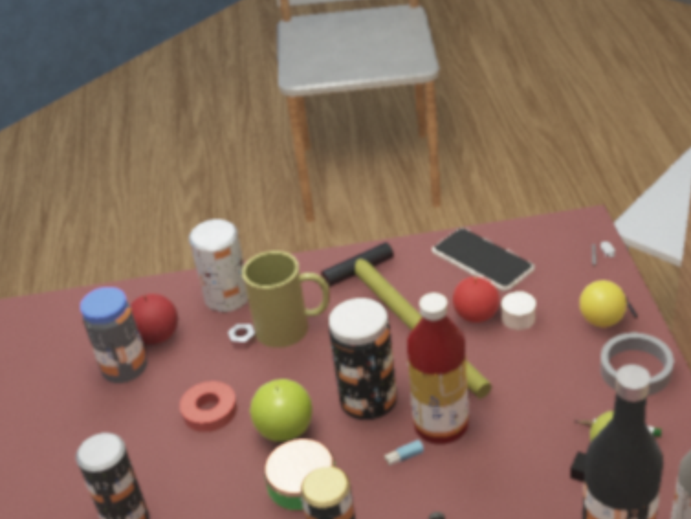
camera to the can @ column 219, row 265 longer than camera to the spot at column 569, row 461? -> yes
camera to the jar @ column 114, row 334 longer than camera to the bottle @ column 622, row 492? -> yes
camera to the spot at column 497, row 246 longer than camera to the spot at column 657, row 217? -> no
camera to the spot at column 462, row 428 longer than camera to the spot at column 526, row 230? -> no
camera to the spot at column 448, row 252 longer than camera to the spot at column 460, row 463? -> yes
